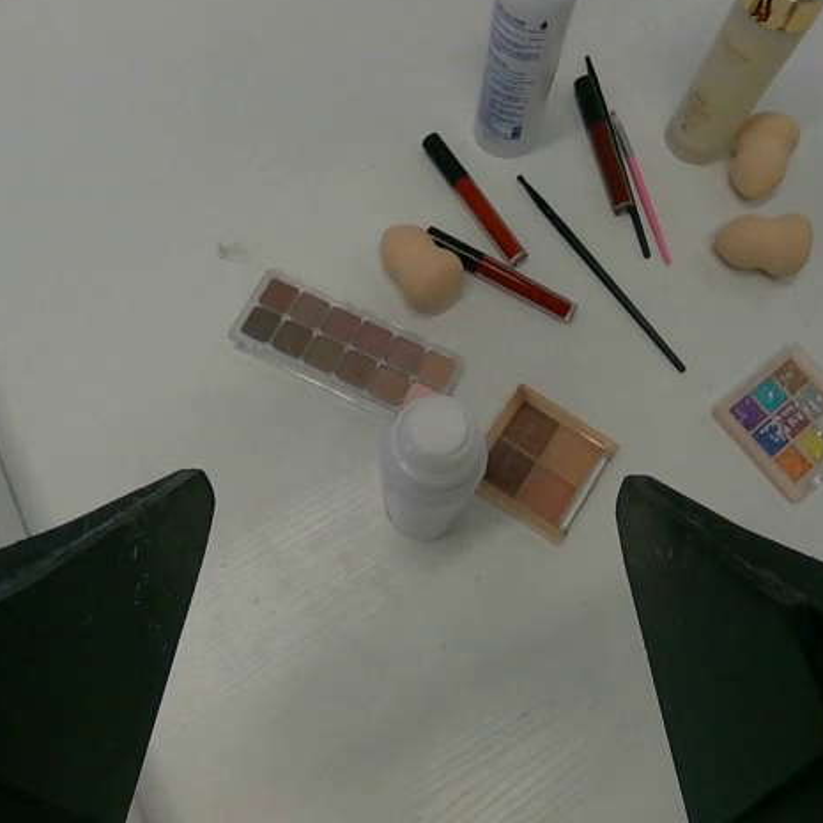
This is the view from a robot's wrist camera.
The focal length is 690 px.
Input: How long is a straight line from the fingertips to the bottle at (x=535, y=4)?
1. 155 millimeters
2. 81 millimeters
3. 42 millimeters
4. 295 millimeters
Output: 4
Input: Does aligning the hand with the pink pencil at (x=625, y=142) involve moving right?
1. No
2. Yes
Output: 2
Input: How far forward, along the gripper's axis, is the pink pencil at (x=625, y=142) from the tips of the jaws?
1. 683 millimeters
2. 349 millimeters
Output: 2
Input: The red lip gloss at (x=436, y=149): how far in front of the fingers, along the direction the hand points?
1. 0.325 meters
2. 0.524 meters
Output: 1
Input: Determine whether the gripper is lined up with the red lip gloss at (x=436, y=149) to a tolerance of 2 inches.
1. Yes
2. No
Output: 2
